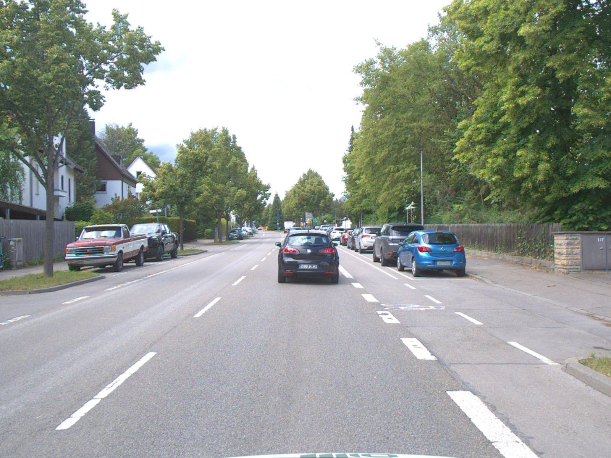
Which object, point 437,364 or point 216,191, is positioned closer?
point 437,364

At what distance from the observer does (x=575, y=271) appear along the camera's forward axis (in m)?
18.2

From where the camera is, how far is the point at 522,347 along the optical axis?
8162 millimetres

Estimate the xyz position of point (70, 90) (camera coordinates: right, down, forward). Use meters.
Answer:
(-7.92, -4.44, 20.88)

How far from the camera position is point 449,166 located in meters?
37.9

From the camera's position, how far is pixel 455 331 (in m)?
9.32

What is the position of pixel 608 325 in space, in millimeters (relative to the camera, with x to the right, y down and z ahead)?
(4961, 1512, 10029)

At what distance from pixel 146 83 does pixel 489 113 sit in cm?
1190

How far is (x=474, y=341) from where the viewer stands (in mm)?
8547

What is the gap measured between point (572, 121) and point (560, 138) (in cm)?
139

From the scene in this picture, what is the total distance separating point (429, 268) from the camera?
20.4 m

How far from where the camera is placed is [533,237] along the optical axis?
21.5 metres

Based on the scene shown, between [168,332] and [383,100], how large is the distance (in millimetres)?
37672

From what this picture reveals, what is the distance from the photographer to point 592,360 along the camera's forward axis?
6729 mm

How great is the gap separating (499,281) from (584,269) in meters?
2.76

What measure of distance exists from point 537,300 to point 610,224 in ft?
24.0

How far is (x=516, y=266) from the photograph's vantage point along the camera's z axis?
21.3 metres

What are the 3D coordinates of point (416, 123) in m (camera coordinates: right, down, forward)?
(7.50, -6.75, 41.37)

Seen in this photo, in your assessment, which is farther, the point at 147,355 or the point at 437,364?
the point at 147,355

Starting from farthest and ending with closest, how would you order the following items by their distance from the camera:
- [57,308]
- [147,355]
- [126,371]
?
[57,308] > [147,355] > [126,371]

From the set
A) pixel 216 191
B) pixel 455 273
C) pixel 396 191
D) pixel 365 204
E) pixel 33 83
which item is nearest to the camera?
pixel 33 83

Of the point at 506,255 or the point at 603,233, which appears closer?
the point at 603,233

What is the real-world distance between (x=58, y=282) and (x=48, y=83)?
5482 millimetres
